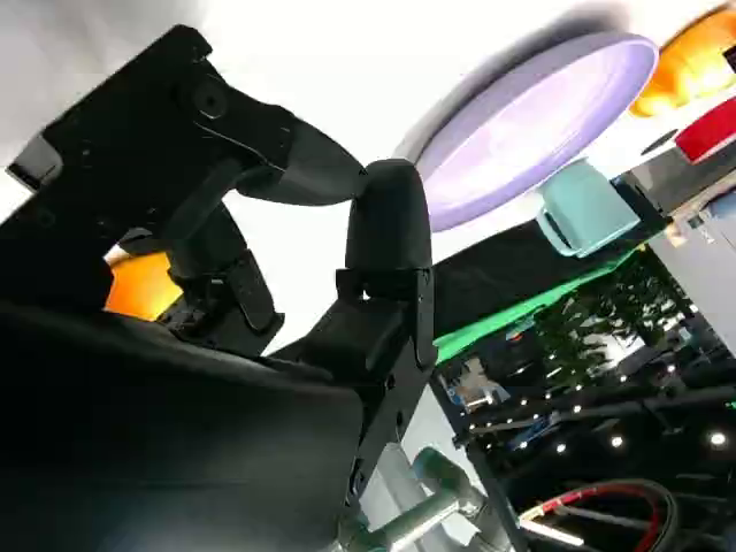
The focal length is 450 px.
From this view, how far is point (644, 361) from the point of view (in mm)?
4275

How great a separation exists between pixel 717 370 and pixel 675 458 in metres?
0.888

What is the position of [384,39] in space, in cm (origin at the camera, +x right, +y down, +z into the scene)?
(0.7, -9.8, 18.2)

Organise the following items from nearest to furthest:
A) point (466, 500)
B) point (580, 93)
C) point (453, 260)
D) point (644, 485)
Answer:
1. point (580, 93)
2. point (453, 260)
3. point (466, 500)
4. point (644, 485)

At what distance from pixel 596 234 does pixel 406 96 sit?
357 mm

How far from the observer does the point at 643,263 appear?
12.456 ft

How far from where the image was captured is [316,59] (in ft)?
0.569

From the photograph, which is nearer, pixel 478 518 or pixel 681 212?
pixel 478 518

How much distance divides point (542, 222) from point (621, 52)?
273mm

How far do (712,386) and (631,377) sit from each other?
0.645 m

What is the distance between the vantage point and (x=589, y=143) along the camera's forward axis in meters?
0.371

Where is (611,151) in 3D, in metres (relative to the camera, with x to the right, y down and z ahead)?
(0.302, -0.161, 0.557)

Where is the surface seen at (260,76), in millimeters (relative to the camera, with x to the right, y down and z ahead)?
(-40, -76, 168)

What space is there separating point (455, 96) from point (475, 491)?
52.45 inches

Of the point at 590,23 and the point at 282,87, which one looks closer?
the point at 282,87

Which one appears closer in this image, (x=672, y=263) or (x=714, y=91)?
(x=714, y=91)

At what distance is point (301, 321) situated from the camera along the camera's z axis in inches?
21.67

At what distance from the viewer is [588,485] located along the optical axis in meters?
4.228

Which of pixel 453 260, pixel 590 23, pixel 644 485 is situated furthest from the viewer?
pixel 644 485

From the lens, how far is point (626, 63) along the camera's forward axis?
0.949 ft

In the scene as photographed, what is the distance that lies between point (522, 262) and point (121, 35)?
0.972 meters

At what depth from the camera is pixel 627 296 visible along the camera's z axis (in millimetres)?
3896

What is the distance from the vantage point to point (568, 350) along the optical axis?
3.988 metres
